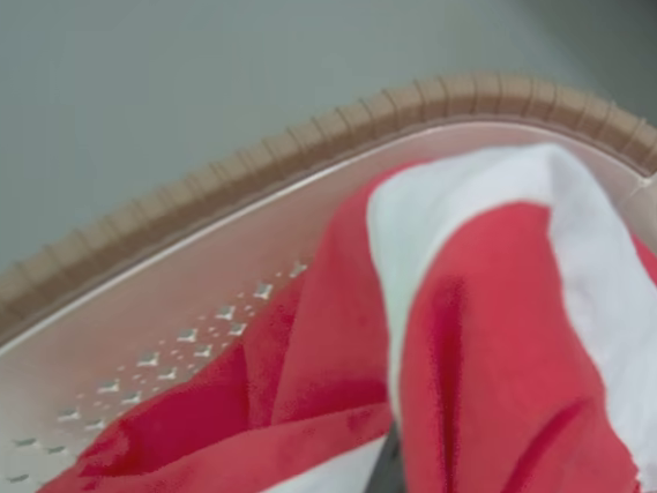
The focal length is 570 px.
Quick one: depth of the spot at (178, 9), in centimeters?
35.3
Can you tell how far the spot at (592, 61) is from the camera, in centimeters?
34.0
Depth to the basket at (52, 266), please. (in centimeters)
14.5
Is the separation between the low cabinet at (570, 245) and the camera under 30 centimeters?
not visible
